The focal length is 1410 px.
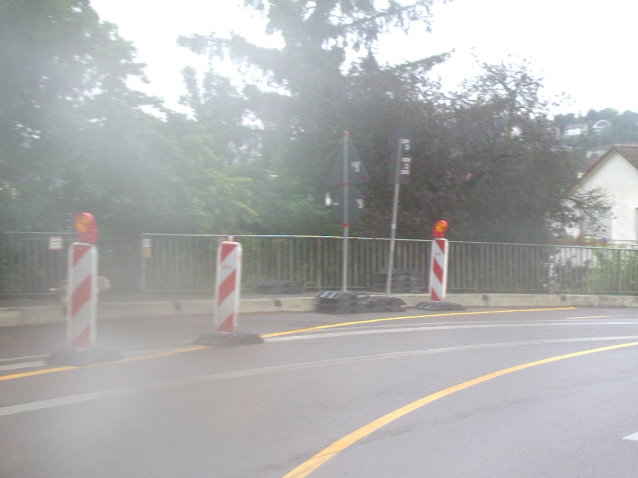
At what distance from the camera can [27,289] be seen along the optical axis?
813 inches

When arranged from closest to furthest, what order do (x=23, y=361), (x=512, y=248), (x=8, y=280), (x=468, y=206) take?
1. (x=23, y=361)
2. (x=8, y=280)
3. (x=468, y=206)
4. (x=512, y=248)

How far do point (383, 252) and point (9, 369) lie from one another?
689 inches

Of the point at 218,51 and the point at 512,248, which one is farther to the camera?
the point at 218,51

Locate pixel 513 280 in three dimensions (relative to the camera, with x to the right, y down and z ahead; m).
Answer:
(3.96, 0.84, 28.77)

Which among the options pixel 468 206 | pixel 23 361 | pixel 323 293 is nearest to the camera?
pixel 23 361

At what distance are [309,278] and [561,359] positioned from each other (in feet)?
40.4

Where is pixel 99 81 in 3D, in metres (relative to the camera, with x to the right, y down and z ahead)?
(-3.81, -2.73, 24.39)

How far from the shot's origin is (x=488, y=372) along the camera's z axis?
1454 cm

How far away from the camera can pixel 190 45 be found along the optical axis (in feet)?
120

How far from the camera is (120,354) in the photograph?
1394 centimetres

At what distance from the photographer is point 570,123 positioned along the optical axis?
28.7m

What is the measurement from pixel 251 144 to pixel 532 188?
9.89 meters

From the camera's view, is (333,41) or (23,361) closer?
(23,361)

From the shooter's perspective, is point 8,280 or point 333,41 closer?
point 8,280

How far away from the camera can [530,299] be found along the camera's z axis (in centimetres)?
2470

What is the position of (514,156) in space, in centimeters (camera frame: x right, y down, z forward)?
(391, -165, 2831)

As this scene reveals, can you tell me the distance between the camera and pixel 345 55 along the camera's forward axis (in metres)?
36.1

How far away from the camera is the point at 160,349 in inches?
615

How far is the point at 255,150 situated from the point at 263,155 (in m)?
0.23

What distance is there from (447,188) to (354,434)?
17502 millimetres

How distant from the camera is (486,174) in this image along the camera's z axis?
2833 centimetres

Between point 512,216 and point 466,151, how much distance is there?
6.45 feet
